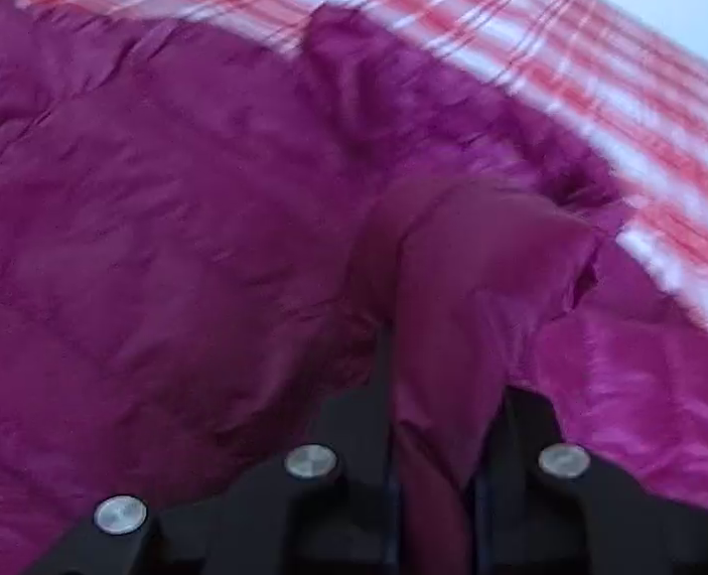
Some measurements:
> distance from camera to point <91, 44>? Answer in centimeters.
Maybe 28.3 centimeters.
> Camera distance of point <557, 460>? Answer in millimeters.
Roughly 77 millimeters from the viewpoint.
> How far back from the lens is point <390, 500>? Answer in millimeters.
Looks like 77 millimeters.
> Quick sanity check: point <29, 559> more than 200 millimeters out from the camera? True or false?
False
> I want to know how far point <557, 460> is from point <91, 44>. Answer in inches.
Looks like 11.9 inches.
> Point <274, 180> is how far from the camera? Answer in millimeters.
283 millimeters, roughly.
